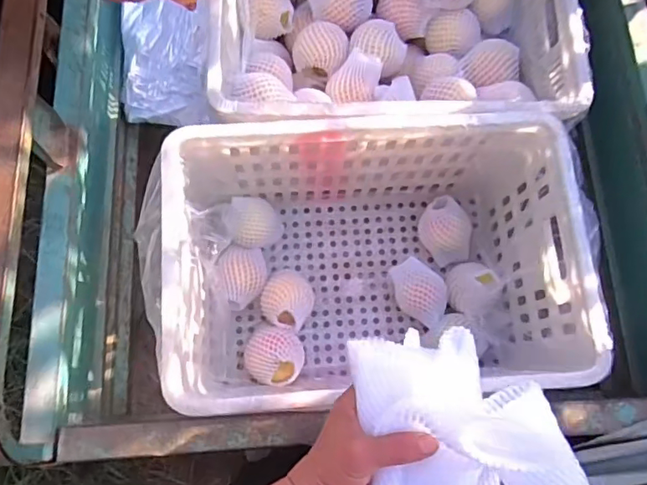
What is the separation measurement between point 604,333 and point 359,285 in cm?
41.2

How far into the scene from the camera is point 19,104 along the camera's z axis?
55.8 centimetres

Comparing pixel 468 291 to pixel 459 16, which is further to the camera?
pixel 459 16

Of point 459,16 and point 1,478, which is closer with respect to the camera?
point 459,16

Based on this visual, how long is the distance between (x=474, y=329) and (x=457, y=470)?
0.474m

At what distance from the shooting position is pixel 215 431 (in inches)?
23.95

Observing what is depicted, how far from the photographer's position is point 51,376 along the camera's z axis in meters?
0.617

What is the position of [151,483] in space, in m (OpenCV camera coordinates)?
(-0.358, 0.502, 1.104)

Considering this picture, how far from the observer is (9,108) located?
1.812 ft

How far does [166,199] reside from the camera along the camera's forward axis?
664 millimetres

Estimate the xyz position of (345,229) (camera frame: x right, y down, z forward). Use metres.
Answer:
(0.040, -0.024, 0.969)

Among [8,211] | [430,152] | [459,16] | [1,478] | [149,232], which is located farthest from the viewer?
[1,478]

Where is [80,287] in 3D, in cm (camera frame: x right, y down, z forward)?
(-34.6, 6.4, 75.8)

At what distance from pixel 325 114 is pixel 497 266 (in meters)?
0.417

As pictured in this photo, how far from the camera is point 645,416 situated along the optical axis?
63.3cm

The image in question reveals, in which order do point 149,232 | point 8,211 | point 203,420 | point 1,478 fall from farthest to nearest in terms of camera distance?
1. point 1,478
2. point 149,232
3. point 203,420
4. point 8,211

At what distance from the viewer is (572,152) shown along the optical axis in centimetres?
69.3

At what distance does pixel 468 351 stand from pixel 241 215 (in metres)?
0.558

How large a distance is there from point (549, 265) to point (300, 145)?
1.273 ft

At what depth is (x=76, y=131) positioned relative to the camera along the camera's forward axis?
2.305 ft

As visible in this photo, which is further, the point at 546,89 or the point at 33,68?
the point at 546,89

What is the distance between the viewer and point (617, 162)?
86.8 centimetres

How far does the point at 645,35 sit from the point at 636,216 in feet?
0.899
